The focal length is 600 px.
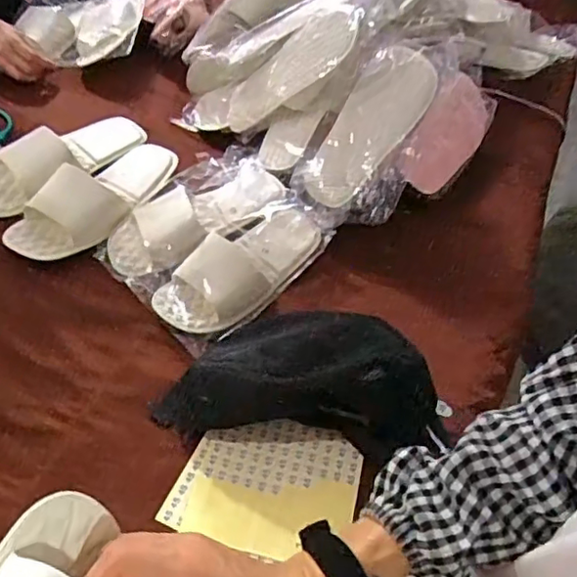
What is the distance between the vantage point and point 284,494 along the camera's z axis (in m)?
0.594

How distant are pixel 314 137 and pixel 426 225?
0.200 m

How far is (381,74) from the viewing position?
0.803 m

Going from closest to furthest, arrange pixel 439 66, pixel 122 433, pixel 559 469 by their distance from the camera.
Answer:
pixel 559 469, pixel 122 433, pixel 439 66

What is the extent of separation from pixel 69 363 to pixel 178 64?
22.37 inches

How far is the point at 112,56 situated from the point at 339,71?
431 millimetres

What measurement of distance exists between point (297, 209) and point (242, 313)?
0.545 feet

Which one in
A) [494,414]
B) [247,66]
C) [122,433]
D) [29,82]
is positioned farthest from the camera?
[29,82]

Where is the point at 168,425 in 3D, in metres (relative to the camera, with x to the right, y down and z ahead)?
(-0.126, 0.144, 0.631)

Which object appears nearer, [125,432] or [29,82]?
[125,432]

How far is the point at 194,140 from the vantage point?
3.152ft

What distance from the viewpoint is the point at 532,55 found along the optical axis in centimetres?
111.2

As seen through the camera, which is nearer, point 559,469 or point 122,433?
point 559,469

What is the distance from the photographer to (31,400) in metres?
0.639

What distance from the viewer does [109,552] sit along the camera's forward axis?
0.322m

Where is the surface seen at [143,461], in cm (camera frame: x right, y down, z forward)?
(-14.8, 17.6, 61.4)

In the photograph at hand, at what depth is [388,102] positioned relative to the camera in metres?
0.815

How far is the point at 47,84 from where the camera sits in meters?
1.006

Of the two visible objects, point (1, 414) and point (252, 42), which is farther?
point (252, 42)

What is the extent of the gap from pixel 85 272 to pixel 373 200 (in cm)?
38.1

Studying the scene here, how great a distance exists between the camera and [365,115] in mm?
805

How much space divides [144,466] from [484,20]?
3.023ft

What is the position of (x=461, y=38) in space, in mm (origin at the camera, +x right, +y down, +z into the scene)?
(287, -417, 1001)
